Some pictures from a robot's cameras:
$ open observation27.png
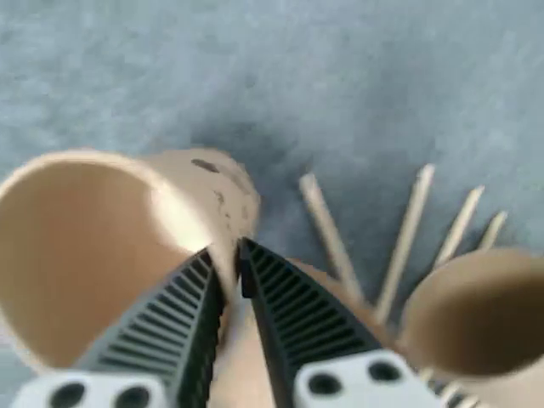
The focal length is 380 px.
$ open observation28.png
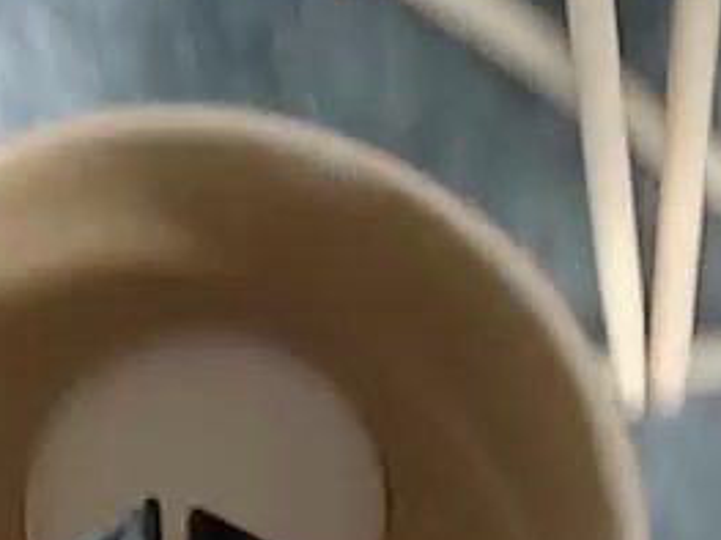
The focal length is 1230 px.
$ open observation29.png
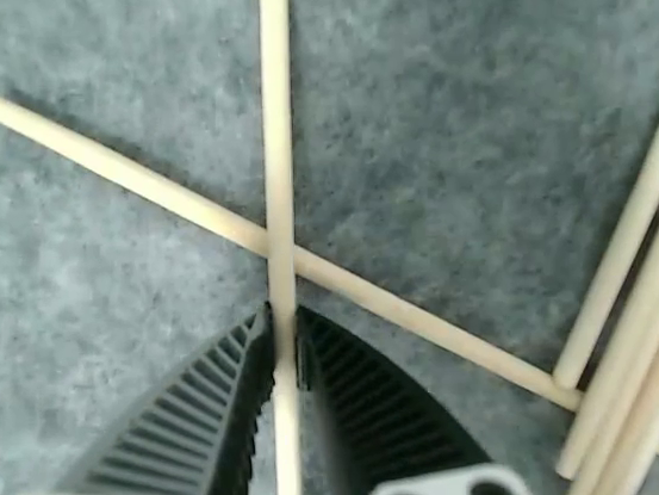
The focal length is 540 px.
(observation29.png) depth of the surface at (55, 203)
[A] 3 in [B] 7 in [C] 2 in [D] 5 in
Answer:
D
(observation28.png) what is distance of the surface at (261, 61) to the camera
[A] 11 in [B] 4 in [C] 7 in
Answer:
C
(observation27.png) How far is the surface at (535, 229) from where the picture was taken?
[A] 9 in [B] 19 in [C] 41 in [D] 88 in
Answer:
A
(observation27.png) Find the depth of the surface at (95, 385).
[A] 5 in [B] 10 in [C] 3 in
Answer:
C
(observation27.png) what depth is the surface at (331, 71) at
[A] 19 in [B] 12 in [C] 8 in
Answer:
C
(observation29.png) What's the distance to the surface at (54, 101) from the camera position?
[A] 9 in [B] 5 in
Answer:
B
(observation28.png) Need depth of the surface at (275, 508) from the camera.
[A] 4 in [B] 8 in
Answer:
B
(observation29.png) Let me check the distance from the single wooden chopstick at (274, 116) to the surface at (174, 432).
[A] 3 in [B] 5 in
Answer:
A
